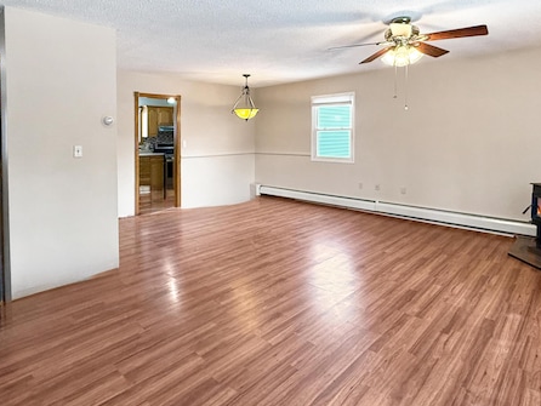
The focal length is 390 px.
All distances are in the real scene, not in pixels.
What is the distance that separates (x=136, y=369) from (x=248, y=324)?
89 cm

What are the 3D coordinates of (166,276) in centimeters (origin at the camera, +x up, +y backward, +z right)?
(-76, -400, -107)

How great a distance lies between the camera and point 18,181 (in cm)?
341

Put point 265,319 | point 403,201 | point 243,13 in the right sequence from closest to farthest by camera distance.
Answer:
point 265,319
point 243,13
point 403,201

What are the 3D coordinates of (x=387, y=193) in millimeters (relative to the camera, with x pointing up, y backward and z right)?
(161, -7001, 2041)

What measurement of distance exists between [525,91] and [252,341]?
500 cm

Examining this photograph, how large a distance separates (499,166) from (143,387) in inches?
215

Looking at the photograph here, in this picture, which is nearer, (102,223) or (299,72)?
(102,223)

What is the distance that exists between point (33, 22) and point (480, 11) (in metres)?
4.00

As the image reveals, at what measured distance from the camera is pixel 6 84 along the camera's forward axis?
3303mm

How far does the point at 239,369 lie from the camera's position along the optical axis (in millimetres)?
2368

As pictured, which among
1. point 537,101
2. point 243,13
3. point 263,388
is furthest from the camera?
point 537,101

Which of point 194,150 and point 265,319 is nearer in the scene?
point 265,319

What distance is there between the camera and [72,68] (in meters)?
3.68

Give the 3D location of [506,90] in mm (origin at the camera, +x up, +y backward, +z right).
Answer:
(1525, -5523, 3196)

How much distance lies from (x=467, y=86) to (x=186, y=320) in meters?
5.23

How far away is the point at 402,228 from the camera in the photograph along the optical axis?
6.22m

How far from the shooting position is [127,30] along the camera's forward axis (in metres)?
4.16

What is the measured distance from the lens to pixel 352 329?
9.54ft

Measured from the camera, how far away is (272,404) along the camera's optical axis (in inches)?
80.8

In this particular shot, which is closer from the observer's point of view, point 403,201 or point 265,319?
point 265,319

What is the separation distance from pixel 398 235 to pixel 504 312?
2562 mm

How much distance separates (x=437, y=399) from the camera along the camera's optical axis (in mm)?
2124
